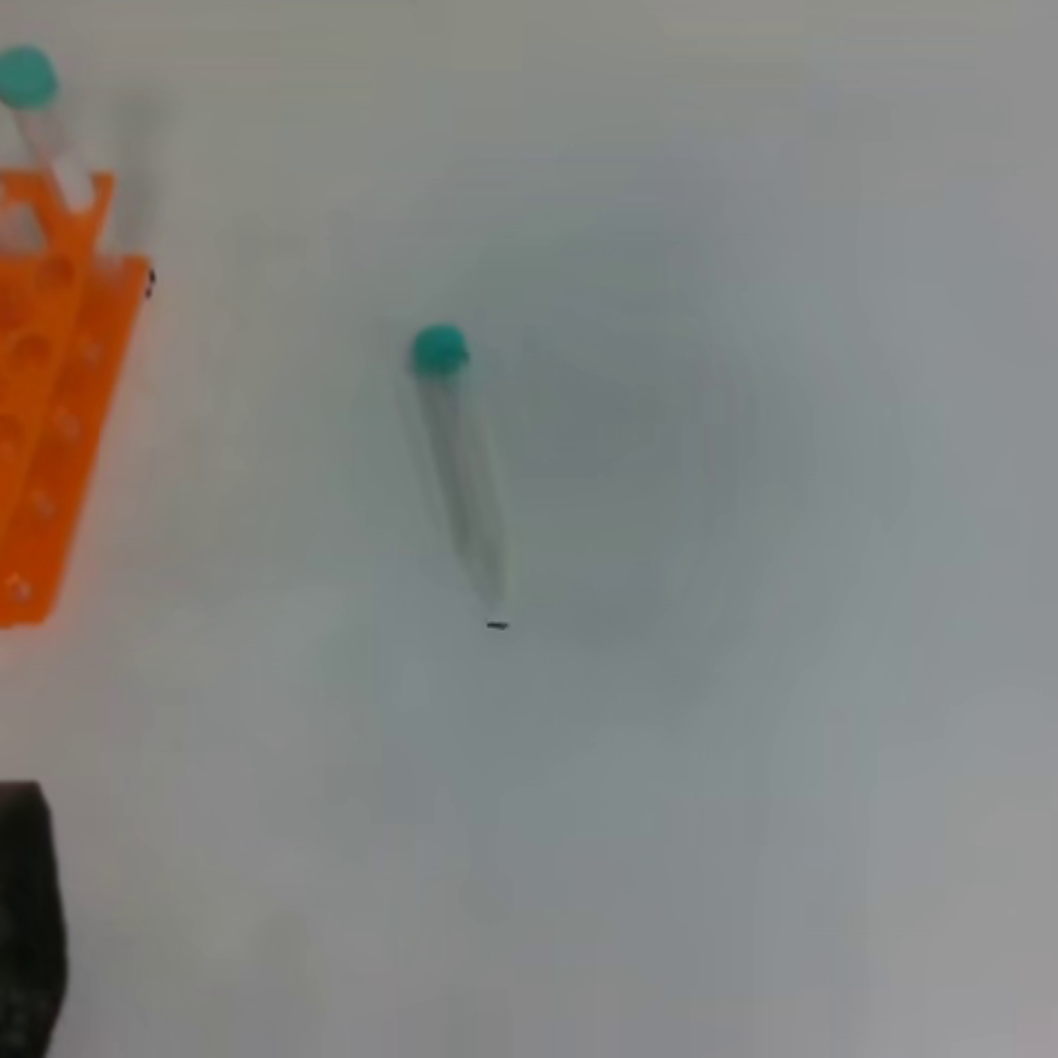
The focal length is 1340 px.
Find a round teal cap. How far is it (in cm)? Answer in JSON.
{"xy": [20, 71], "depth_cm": 44.3}
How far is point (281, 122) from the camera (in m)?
0.594
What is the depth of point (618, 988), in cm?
41.3
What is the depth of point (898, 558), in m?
0.485
